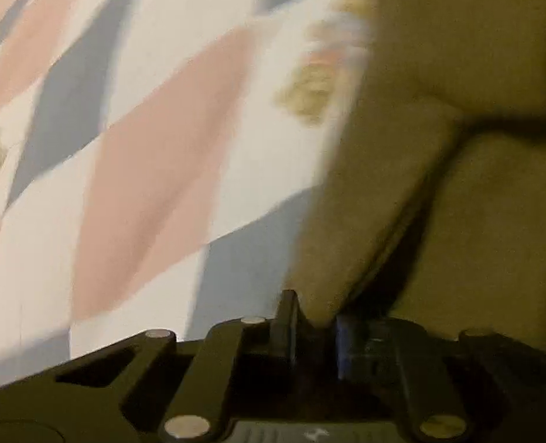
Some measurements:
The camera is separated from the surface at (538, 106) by 0.114 meters.
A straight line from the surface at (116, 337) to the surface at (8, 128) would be 0.250 meters long.
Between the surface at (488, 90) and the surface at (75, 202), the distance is 0.262 meters.
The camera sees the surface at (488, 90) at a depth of 0.121 meters.
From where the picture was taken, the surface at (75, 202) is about 0.282 meters away.
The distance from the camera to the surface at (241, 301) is 0.194 meters.
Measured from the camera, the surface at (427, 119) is 0.133 meters away.
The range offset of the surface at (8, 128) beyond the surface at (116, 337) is 0.117 meters.
